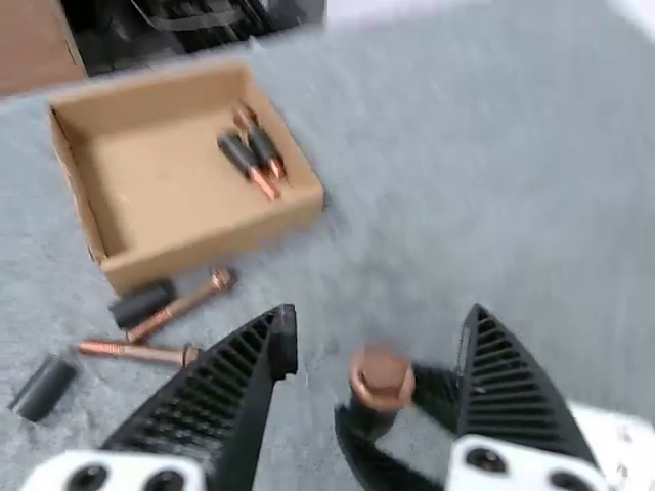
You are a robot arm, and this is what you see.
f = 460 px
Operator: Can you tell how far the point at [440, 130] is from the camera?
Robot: around 0.465 m
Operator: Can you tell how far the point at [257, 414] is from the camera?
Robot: around 0.105 m
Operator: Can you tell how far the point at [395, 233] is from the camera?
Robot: around 0.389 m
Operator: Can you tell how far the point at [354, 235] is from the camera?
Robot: around 0.388 m
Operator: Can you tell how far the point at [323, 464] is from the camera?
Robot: around 0.284 m
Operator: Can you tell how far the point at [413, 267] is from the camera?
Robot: around 0.370 m
